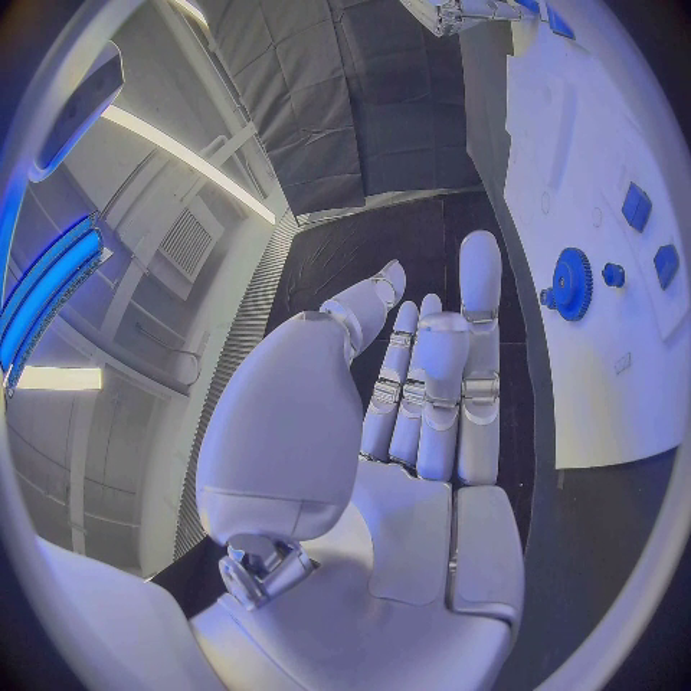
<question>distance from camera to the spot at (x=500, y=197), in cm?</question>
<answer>around 28.8 centimetres</answer>
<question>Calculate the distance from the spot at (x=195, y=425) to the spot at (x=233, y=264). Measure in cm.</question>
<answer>around 133.1 centimetres</answer>
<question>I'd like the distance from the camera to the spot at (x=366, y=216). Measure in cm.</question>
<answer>around 111.5 centimetres</answer>
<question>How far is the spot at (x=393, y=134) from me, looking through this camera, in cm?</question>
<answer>around 73.9 centimetres</answer>
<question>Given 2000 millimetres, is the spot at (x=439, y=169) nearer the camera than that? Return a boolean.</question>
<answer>true</answer>
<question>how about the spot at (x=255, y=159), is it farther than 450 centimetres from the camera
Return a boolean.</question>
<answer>false</answer>
